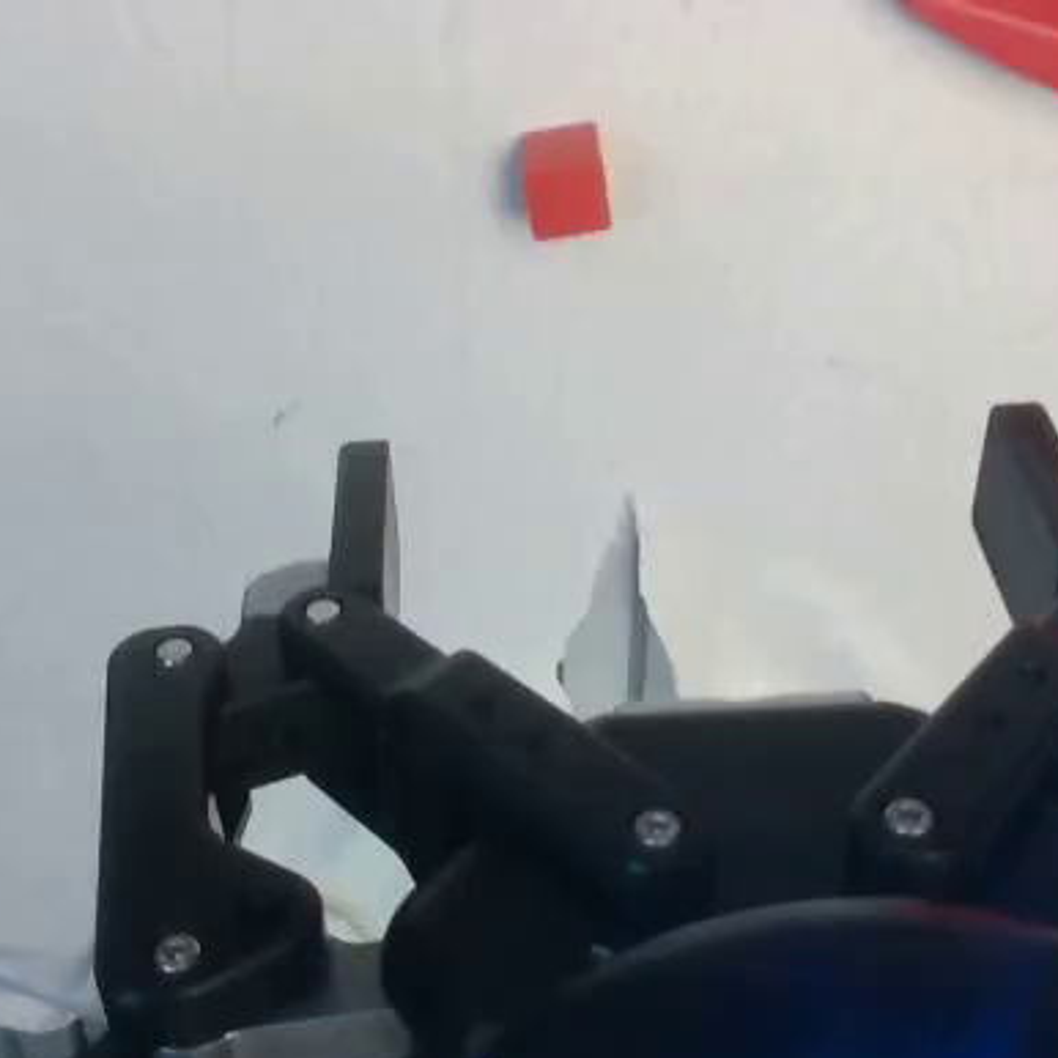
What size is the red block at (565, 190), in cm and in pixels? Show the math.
Physical size: about 3.7 cm
Edge pixels: (556, 130), (573, 233)
Size in pixels = sqrt((573 - 556)^2 + (233 - 130)^2) = 104 px
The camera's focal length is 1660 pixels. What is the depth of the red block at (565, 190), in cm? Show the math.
Distance from the camera = focal length * physical size / size in pixels = 1660 * 3.7 / 104 = 59.1 cm
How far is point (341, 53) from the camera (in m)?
0.595
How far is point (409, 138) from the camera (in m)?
0.617
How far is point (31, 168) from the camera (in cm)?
62.4
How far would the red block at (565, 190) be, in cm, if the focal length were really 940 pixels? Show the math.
Distance from the camera = focal length * physical size / size in pixels = 940 * 3.7 / 104 = 33.4 cm
